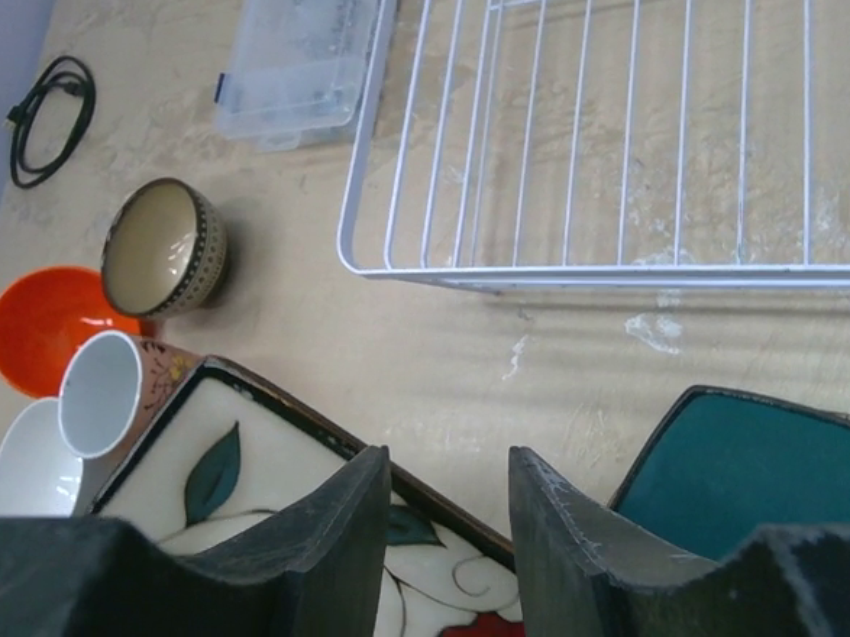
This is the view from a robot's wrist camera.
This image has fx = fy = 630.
Would shoving the salmon-pink mug leftward bring it closer to the middle of the picture?

no

If someone looks at a mirrored copy of this photo, which side, right or left, should they search for the salmon-pink mug?

right

